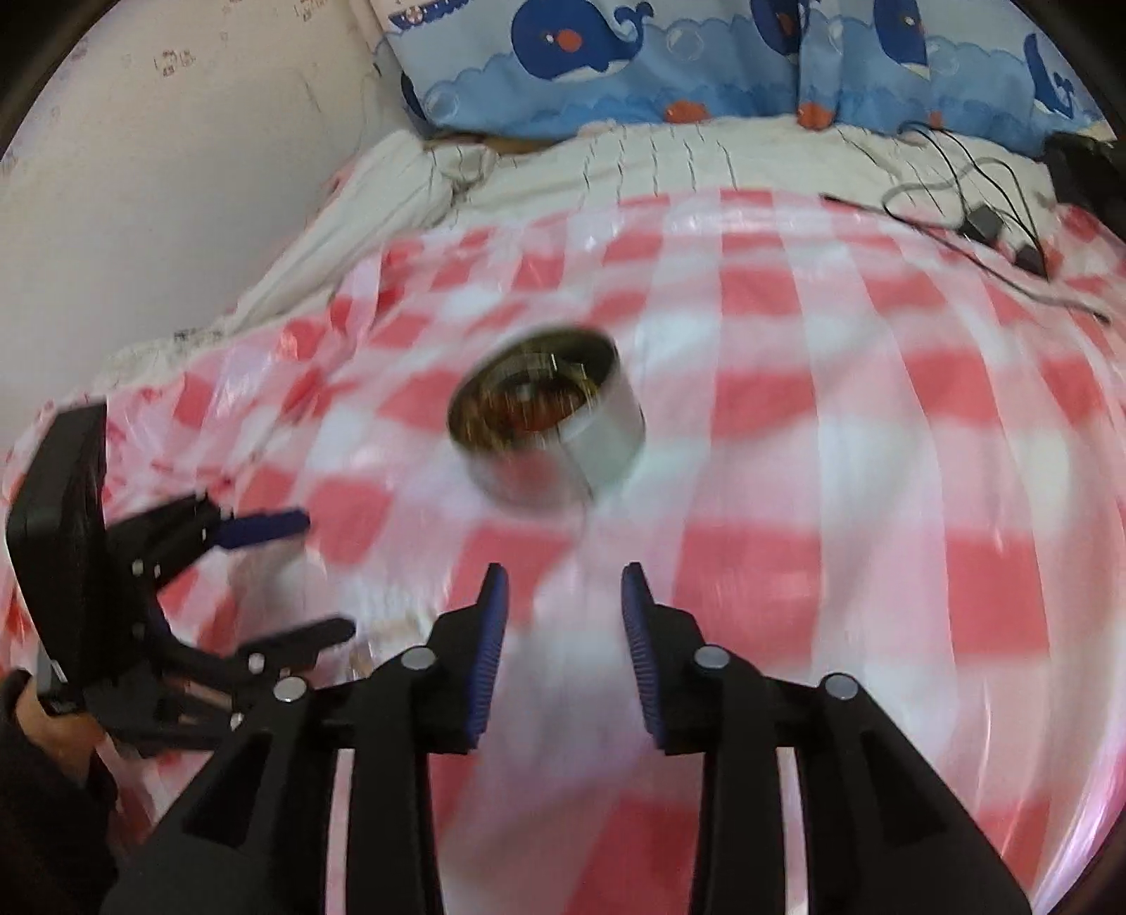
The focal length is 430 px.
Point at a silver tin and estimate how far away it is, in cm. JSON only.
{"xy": [557, 465], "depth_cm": 19.9}
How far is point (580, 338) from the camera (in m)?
0.238
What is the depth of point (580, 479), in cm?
20.7
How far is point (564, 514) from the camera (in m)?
0.216
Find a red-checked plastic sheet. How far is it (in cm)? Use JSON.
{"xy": [877, 478], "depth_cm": 14.5}
